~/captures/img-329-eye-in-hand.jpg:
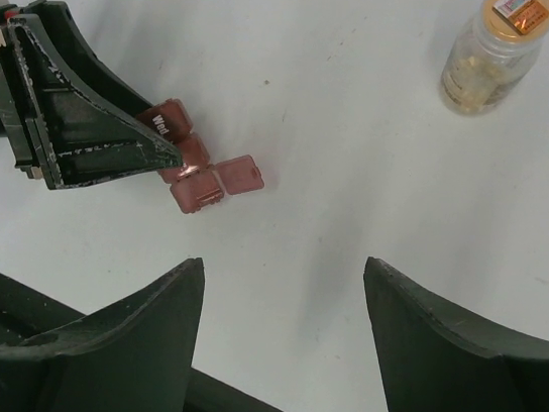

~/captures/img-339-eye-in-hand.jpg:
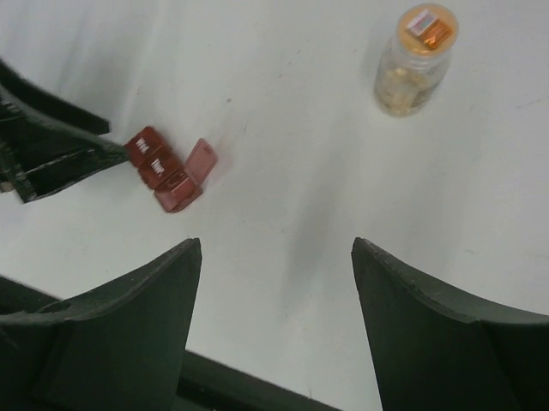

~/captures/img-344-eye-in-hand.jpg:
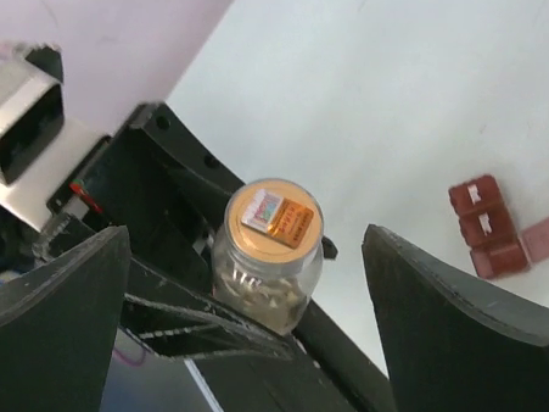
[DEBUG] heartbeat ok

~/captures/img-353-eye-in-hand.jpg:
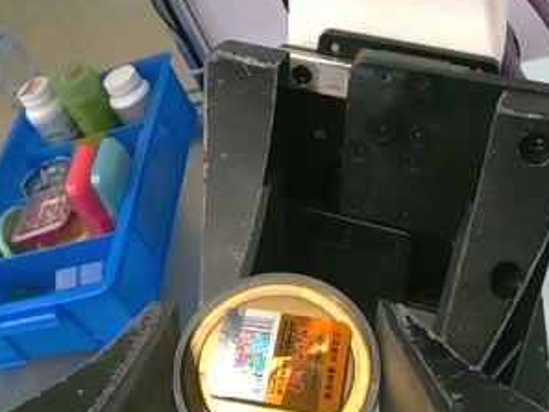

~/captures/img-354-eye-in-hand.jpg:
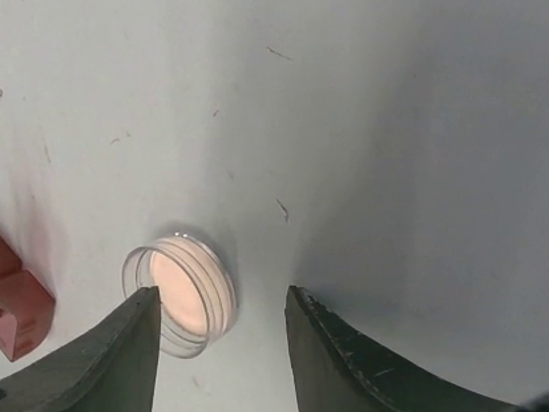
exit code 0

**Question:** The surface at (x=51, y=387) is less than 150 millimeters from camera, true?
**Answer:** yes

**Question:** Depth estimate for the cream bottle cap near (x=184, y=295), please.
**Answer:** approximately 172 millimeters

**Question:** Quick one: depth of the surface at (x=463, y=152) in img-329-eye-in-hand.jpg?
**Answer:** approximately 302 millimeters

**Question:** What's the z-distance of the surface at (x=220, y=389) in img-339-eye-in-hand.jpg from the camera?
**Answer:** approximately 314 millimeters

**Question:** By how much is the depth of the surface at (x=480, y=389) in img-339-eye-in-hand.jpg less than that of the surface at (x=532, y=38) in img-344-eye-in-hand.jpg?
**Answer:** 390 millimeters

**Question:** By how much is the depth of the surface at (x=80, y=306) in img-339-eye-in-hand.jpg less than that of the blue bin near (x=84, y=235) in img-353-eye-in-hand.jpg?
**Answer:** 629 millimeters

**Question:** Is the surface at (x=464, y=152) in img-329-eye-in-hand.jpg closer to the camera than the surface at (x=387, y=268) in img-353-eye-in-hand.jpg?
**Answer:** no

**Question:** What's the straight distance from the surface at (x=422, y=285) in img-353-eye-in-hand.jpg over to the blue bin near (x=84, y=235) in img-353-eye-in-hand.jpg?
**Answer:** approximately 541 millimeters

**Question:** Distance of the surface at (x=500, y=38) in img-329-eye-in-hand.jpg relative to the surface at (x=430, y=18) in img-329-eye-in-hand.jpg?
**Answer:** approximately 123 millimeters

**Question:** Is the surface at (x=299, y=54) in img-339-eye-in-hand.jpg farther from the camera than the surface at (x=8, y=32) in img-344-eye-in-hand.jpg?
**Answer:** no

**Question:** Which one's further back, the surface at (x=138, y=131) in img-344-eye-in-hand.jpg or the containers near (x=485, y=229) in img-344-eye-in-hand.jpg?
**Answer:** the containers near (x=485, y=229) in img-344-eye-in-hand.jpg

